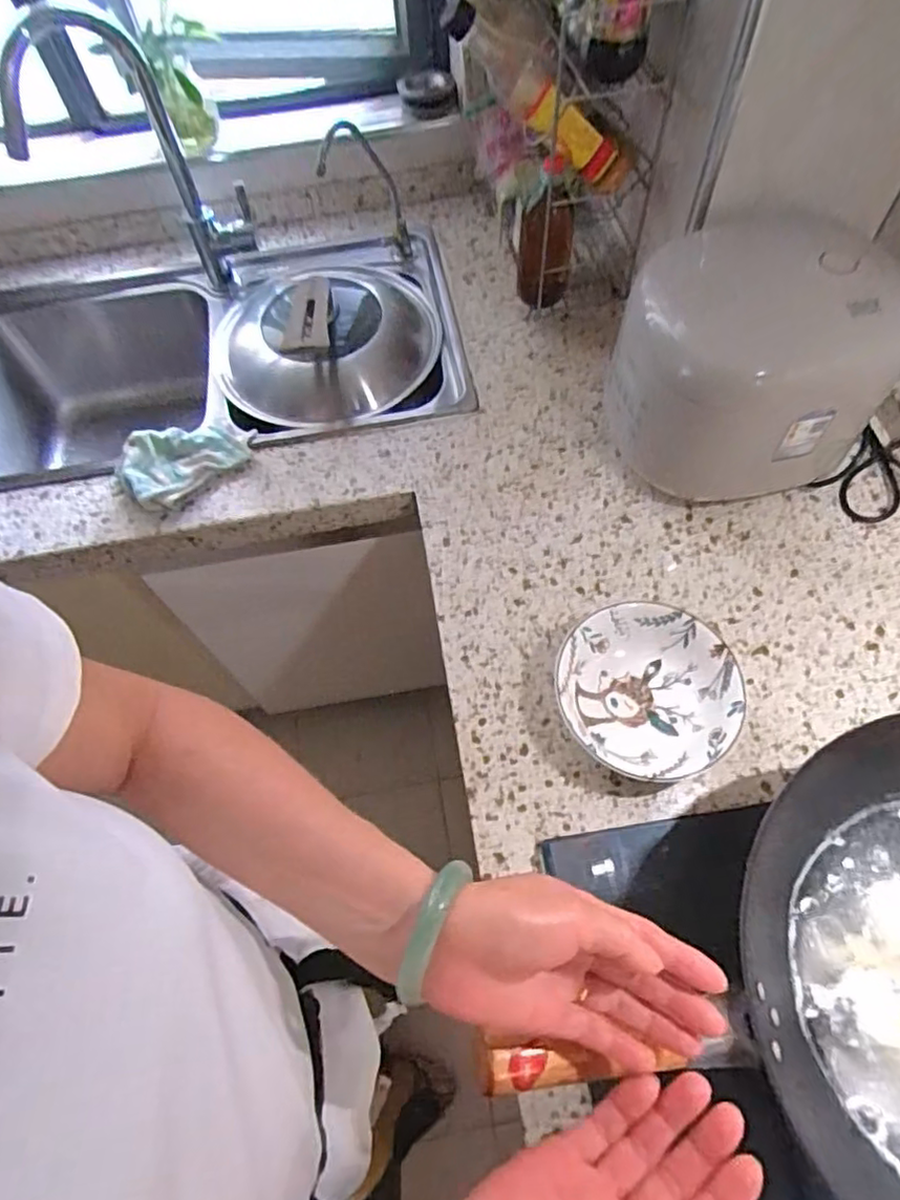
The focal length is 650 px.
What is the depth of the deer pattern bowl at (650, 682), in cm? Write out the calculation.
Edges: (555, 693), (745, 693)
Physical size ≈ 18.5 cm
Size in the image = 745 − 555 = 190 px
Depth = focal length × physical size ÷ size in the image = 650 × 18.5 ÷ 190 = 63.3 cm
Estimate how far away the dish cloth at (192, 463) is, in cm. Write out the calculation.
Edges: (116, 469), (250, 462)
Physical size ≈ 16.8 cm
Size in the image = √((250 − 116)² + (469 − 462)²) = 134 px
Depth = focal length × physical size ÷ size in the image = 650 × 16.8 ÷ 134 = 81.5 cm
